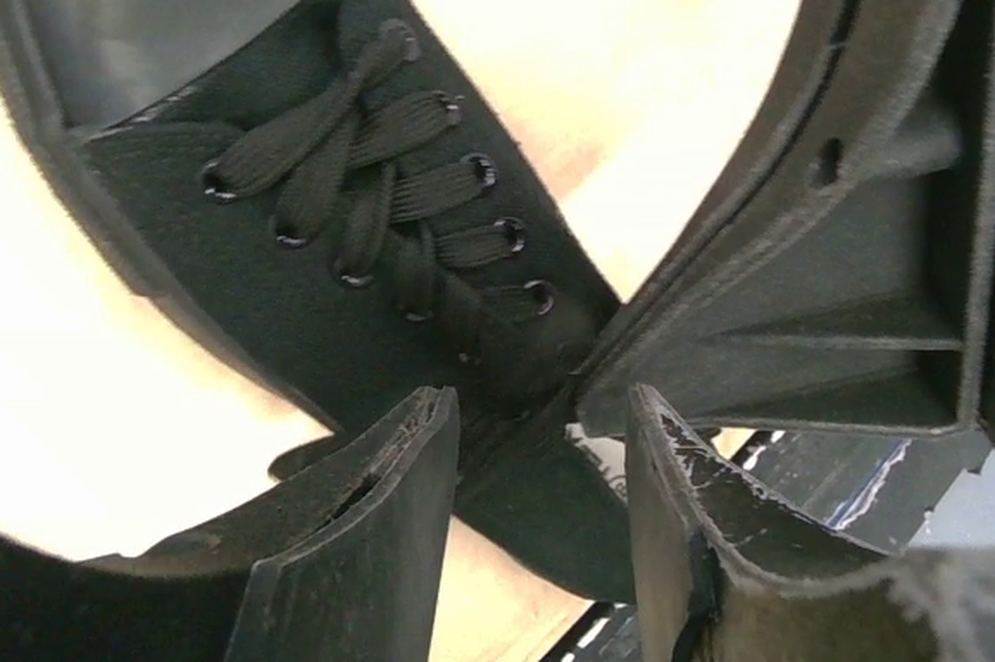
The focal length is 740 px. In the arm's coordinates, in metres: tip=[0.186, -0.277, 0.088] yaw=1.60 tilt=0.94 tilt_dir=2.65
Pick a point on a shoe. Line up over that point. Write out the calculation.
Shoe: at (280, 159)
Spot straight below the gripper: (475, 379)
Error right in the image ≈ -0.042 m
Error up in the image ≈ 0.049 m
Image right, in the arm's axes = (cos(yaw), sin(yaw)) = (cos(1.60), sin(1.60)) = (-0.029, 1.000)
Image up, in the arm's axes = (-sin(yaw), cos(yaw)) = (-1.000, -0.029)
Move = error right · image right + error up · image up = -0.042 · (-0.029, 1.000) + 0.049 · (-1.000, -0.029) = (-0.048, -0.043) m
Target = tip + move = (0.186, -0.277) + (-0.048, -0.043) = (0.138, -0.320) m
Length of the move = √((-0.048)² + (-0.043)²) = 0.064 m
Lined up before the move (within 0.02 m)? 0.064 ≥ 0.02, so no
